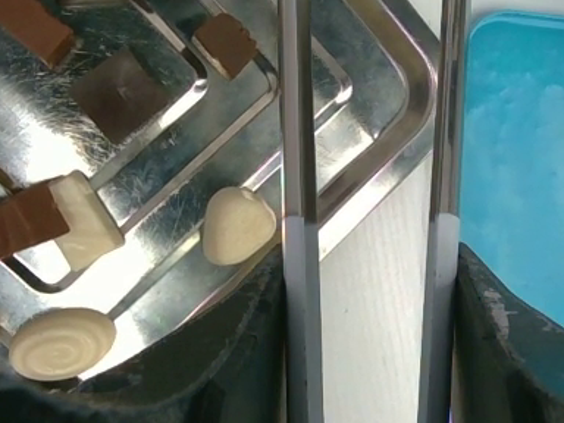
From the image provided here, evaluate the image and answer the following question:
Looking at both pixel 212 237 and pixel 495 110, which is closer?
pixel 212 237

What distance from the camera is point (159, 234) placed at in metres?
0.278

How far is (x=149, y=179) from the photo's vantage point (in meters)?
0.275

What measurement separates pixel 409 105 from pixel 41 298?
175 millimetres

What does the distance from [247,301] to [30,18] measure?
0.591ft

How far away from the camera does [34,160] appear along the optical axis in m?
0.268

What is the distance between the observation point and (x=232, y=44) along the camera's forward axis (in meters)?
0.254

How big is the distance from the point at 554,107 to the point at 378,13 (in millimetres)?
101

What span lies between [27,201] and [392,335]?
0.547 ft

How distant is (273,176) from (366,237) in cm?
5.1

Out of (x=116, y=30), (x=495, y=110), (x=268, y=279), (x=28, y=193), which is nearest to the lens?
(x=268, y=279)

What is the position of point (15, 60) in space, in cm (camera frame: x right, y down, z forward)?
(-10.2, -5.9, 26.1)

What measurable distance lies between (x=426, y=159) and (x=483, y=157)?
2.9cm

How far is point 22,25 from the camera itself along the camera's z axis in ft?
0.786

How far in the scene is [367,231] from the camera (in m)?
0.293

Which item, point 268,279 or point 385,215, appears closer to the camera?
point 268,279

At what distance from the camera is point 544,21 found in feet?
0.946

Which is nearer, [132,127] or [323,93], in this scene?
[132,127]

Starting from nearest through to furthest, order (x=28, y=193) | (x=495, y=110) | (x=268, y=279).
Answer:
1. (x=268, y=279)
2. (x=28, y=193)
3. (x=495, y=110)

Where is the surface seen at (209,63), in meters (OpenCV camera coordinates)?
(-0.030, -0.062, 0.271)

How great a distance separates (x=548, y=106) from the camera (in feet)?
0.970

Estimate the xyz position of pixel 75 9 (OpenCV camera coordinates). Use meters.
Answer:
(-0.080, -0.080, 0.261)

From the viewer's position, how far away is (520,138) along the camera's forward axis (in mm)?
295
